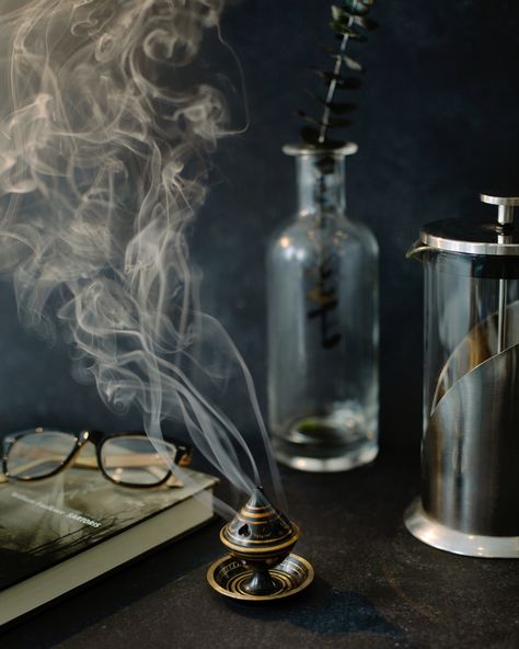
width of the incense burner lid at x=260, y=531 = 45 mm
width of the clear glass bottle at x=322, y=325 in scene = 80 mm
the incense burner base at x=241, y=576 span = 65 mm
